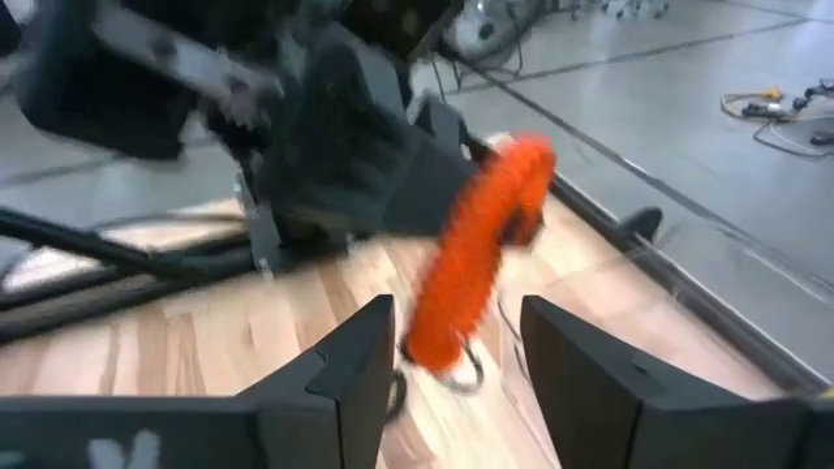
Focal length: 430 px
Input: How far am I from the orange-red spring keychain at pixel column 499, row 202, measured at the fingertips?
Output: approx. 3.4 centimeters
